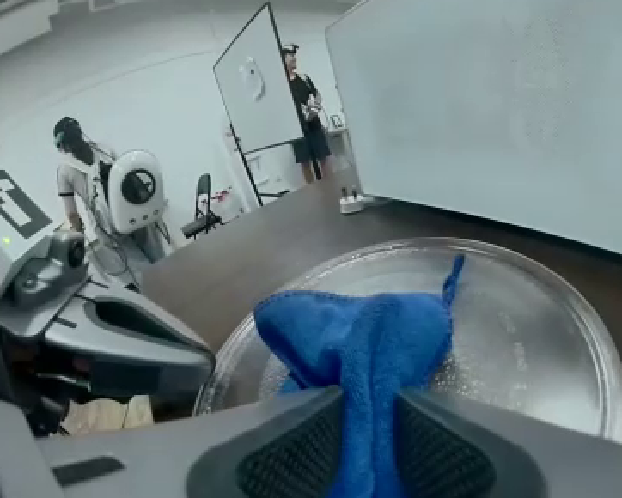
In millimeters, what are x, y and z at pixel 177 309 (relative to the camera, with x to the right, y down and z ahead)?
(-168, 73, 314)

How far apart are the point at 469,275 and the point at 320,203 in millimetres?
348

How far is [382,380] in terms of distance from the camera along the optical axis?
9.9 cm

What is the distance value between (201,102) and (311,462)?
134.91 inches

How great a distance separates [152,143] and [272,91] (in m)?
1.685

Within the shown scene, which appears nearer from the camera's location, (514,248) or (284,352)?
(284,352)

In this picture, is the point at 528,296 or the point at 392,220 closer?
the point at 528,296

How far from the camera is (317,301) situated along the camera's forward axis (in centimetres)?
13.6

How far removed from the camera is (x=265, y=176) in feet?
9.895

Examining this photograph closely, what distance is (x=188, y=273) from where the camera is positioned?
15.86 inches

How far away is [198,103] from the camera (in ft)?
8.978

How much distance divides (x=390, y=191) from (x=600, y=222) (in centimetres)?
24.7

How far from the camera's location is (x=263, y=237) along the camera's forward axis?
42.2cm

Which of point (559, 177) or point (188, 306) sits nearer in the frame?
point (559, 177)

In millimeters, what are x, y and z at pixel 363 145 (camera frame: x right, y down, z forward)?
(68, -144, 340)

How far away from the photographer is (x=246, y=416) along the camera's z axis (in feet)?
0.252

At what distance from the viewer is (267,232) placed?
440 millimetres

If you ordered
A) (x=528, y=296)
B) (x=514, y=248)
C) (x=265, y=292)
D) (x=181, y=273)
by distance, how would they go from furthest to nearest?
1. (x=181, y=273)
2. (x=265, y=292)
3. (x=514, y=248)
4. (x=528, y=296)

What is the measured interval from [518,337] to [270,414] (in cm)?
13.8

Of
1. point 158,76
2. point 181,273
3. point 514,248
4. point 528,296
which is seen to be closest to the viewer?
point 528,296

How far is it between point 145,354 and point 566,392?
22.8 cm

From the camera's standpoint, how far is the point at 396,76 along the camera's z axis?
234mm

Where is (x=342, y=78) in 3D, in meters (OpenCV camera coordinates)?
(0.033, -0.226, 0.308)
